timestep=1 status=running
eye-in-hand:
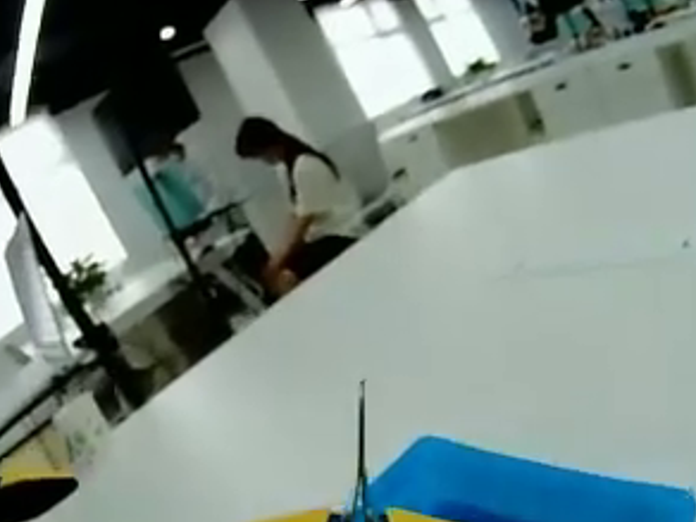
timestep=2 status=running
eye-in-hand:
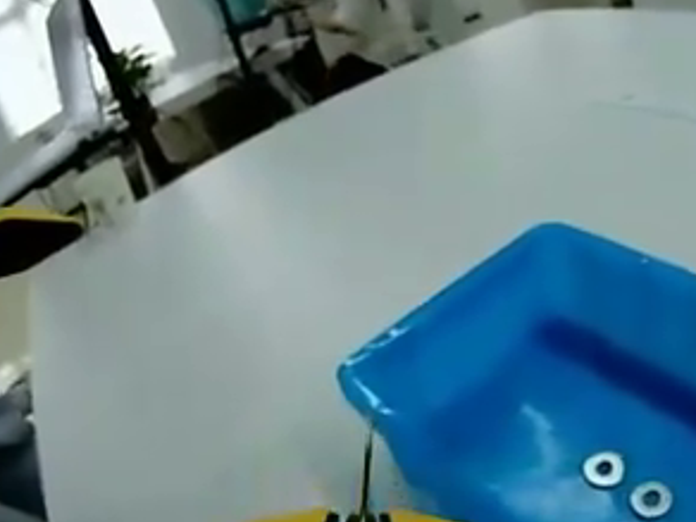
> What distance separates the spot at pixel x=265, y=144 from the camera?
Seen from the camera, the spot at pixel x=265, y=144 lies at a depth of 68cm.
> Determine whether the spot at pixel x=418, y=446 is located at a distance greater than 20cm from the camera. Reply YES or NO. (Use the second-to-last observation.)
YES
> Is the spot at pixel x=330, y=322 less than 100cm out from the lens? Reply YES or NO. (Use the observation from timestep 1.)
YES
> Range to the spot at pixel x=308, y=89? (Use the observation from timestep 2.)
In camera coordinates, the spot at pixel x=308, y=89 has a depth of 221cm.
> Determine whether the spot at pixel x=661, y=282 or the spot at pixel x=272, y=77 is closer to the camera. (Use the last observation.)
Looking at the spot at pixel x=661, y=282 and the spot at pixel x=272, y=77, the camera sits closer to the spot at pixel x=661, y=282.
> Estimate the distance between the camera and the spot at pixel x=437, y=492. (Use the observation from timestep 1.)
The spot at pixel x=437, y=492 is at a depth of 27cm.
